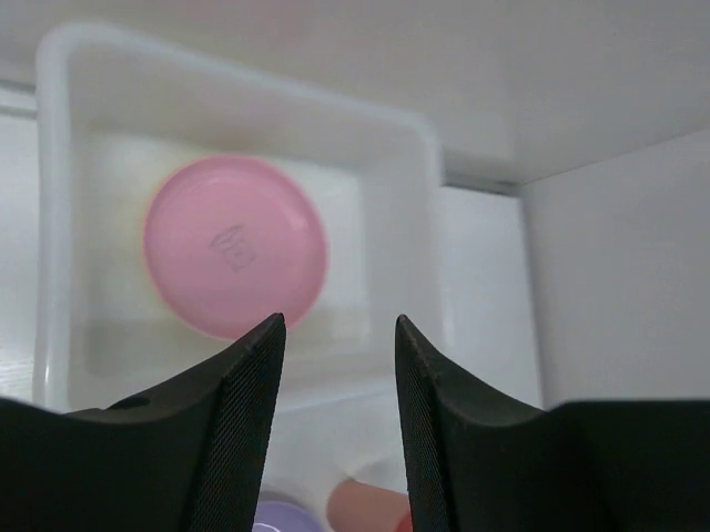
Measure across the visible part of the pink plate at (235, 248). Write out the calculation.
True size: about 20.0 cm
Edges: (148, 266), (320, 224)
Size in the image = sqrt((320 - 148)^2 + (266 - 224)^2) = 177 px
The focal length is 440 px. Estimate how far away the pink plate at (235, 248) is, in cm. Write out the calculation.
Distance = focal length * true size / size in the image = 440 * 20.0 / 177 = 49.7 cm
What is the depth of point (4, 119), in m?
0.39
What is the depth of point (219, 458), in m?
0.08
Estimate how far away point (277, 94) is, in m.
0.41
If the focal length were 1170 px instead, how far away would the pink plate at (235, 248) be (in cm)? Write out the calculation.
Distance = focal length * true size / size in the image = 1170 * 20.0 / 177 = 132.2 cm
